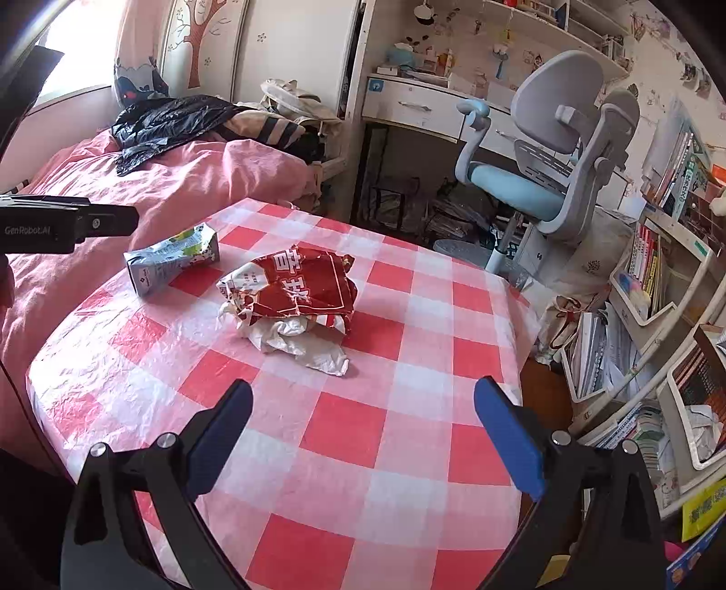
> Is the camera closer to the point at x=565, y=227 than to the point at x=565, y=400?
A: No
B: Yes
B
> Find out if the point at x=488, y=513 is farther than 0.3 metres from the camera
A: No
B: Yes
A
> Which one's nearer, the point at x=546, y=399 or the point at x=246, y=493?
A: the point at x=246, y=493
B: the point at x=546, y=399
A
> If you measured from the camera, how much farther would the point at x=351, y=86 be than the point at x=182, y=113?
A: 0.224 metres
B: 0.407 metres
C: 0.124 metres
A
